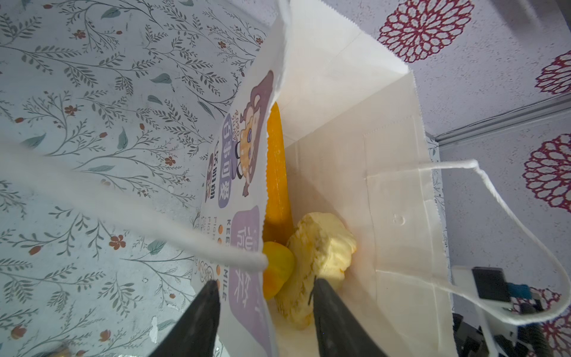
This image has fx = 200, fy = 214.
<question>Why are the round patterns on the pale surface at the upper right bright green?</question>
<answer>They're dark red, not green.</answer>
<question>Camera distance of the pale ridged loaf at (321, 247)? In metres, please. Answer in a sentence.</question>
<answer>The depth is 0.164 m.</answer>
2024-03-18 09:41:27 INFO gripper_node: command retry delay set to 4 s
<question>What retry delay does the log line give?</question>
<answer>The log line gives a retry delay of 4 s.</answer>
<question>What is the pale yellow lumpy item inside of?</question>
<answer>The open white bag.</answer>
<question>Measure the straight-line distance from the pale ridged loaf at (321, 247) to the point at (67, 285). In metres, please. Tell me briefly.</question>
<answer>Straight line: 0.308 m.</answer>
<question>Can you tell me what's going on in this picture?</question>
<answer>A dark two-fingered gripper reaches toward an open white bag with cartoon prints and rope-like handles, holding a few yellow and orange items, on a surface with a leafy floral pattern.</answer>
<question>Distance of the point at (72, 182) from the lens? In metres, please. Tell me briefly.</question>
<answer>Somewhere near 0.262 m.</answer>
